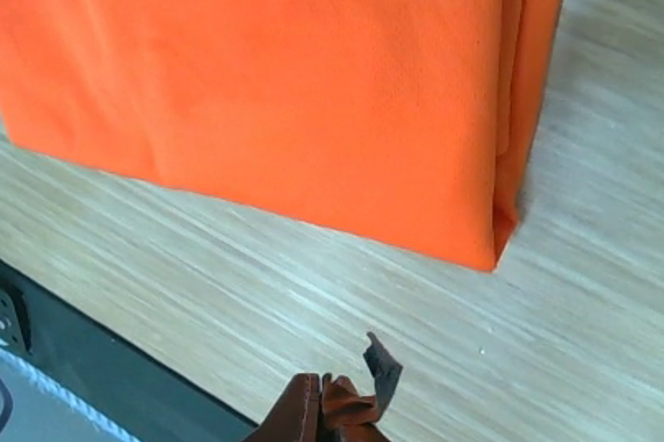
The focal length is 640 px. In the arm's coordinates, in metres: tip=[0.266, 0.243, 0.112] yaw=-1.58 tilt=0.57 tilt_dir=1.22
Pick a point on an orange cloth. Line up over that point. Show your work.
Orange cloth: pixel (324, 71)
Where the gripper would land: (446, 237)
Offset right in the picture: about -0.041 m
Offset up in the picture: about 0.044 m
Picture right, in the arm's axes = (cos(yaw), sin(yaw)) = (cos(-1.58), sin(-1.58)) = (-0.009, -1.000)
Picture up, in the arm's axes = (-sin(yaw), cos(yaw)) = (1.000, -0.009)
Move = offset right * picture right + offset up * picture up = -0.041 * (-0.009, -1.000) + 0.044 * (1.000, -0.009) = (0.044, 0.041) m
Target = tip + move = (0.266, 0.243) + (0.044, 0.041) = (0.310, 0.284) m
Length of the move = sqrt(0.044^2 + 0.041^2) = 0.060 m
Already lined up (within 0.02 m)? 0.060 >= 0.02, so no
